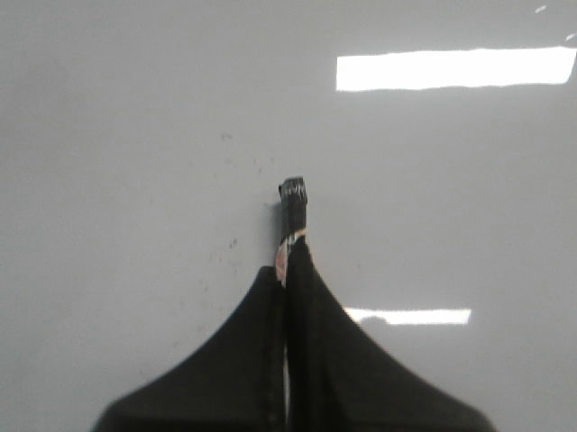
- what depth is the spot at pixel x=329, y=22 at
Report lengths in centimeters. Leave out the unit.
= 41.4
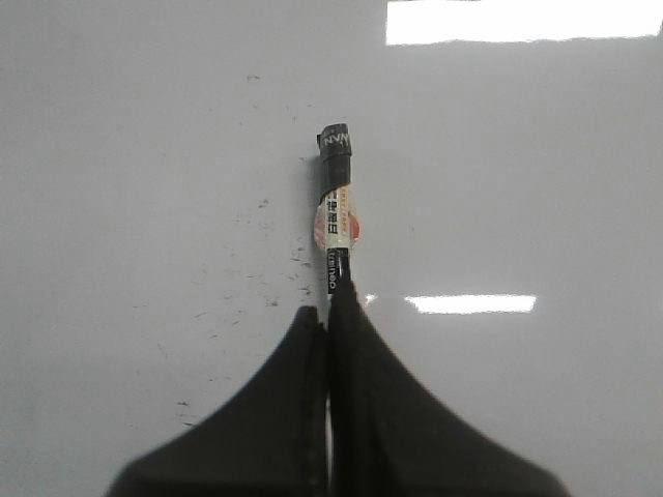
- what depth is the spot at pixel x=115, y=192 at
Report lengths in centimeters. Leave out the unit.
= 34.8
